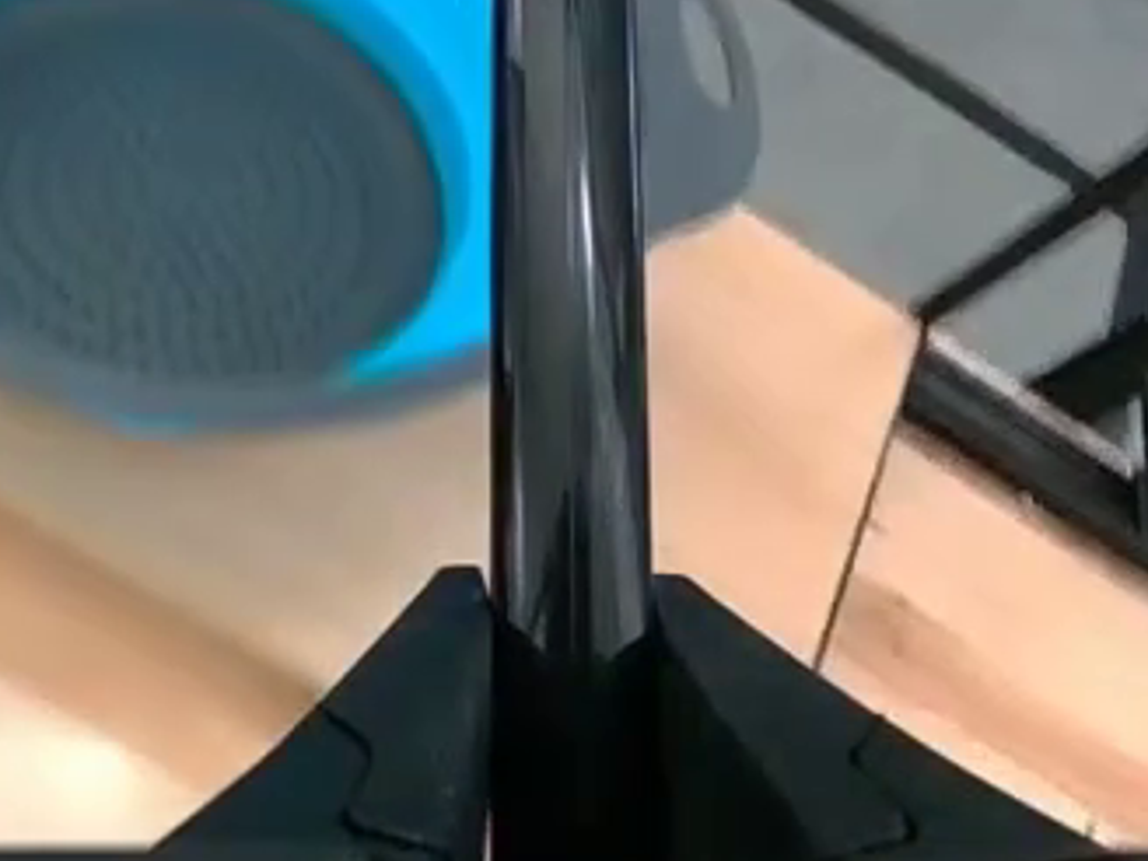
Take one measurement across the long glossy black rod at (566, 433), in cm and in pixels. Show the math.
True size ≈ 1.3 cm
Edges: (493, 435), (644, 432)
Apparent size = √((644 − 493)² + (435 − 432)²) = 151 px
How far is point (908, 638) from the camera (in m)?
0.37
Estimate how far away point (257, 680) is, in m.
0.30
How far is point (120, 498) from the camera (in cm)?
26.2
